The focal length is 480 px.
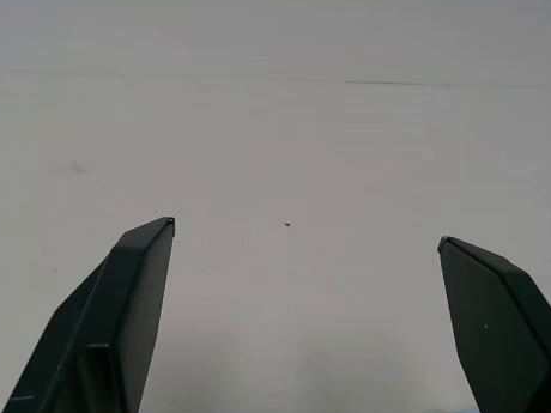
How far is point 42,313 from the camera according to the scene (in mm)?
210

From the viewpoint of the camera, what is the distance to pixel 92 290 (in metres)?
0.088

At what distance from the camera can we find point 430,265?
0.250 m

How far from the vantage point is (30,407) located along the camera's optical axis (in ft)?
0.215

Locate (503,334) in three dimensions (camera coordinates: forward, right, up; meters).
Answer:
(0.094, 0.045, -0.026)

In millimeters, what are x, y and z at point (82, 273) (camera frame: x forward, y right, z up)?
(227, -93, -32)

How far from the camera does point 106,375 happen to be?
0.260ft

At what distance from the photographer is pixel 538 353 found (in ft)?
0.270

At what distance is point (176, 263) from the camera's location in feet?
0.777

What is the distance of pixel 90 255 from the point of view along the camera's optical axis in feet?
0.767

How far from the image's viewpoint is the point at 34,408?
6.5 cm

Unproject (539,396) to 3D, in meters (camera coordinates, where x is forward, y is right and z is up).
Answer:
(0.081, 0.046, -0.033)
